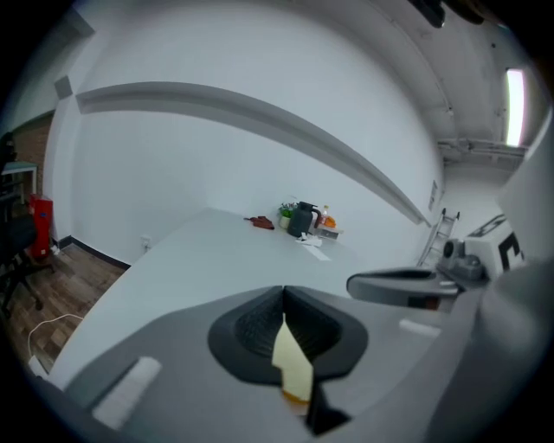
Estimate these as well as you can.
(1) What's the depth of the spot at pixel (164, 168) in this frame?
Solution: 24.9 in
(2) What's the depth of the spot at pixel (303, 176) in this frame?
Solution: 35.6 in
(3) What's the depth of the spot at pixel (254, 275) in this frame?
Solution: 12.5 in
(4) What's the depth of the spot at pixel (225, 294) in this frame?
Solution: 9.0 in
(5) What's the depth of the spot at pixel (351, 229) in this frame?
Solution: 46.7 in
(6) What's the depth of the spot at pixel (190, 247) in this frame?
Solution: 12.9 in
